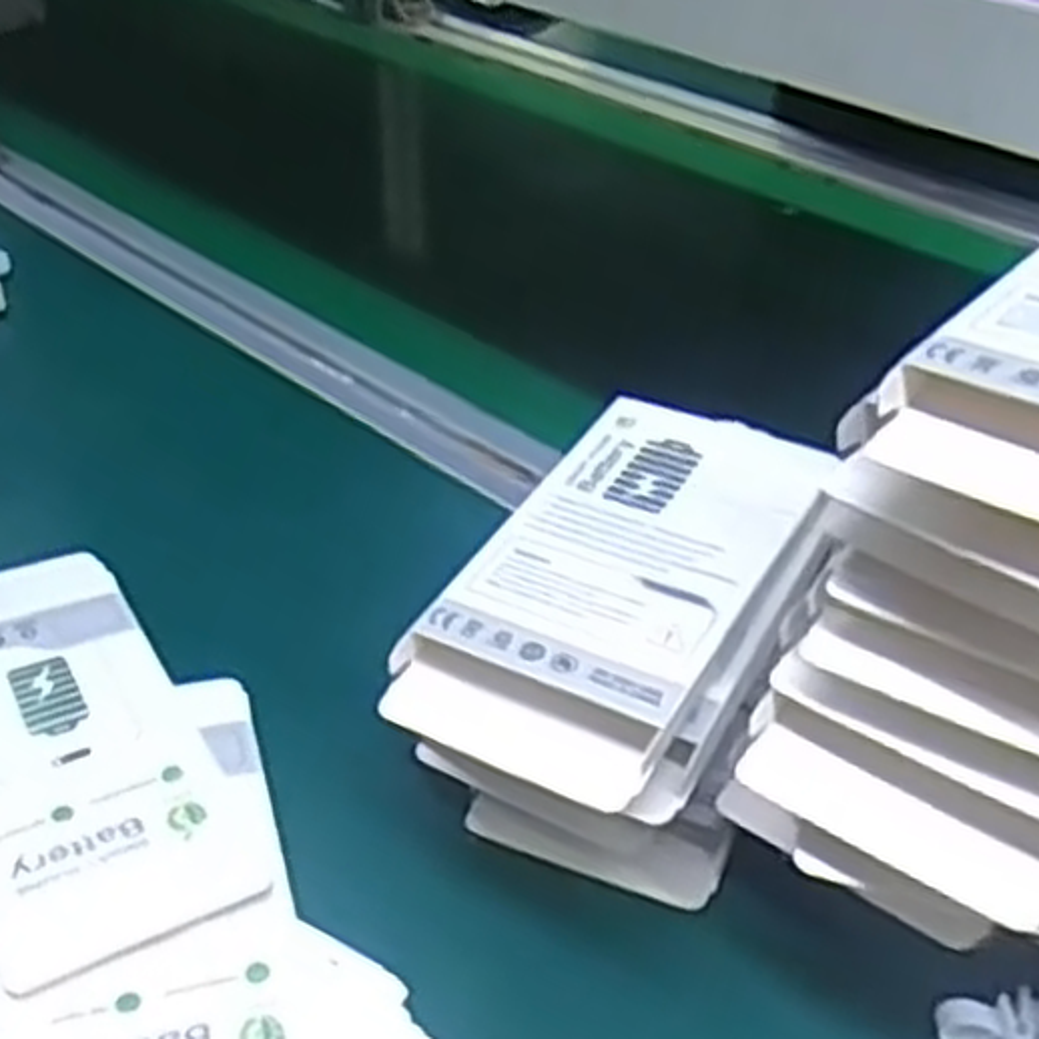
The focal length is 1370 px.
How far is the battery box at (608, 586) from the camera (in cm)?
40.9
